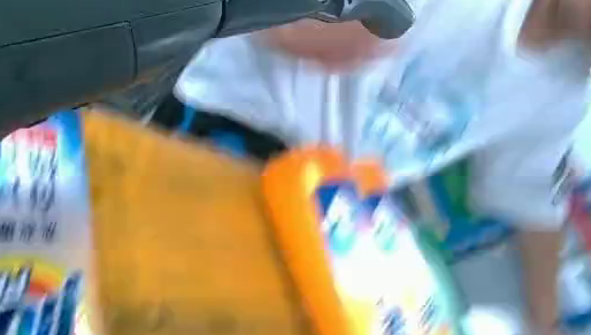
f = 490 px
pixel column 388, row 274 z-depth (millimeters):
416
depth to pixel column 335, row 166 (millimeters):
436
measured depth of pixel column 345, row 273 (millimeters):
382
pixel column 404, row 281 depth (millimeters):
431
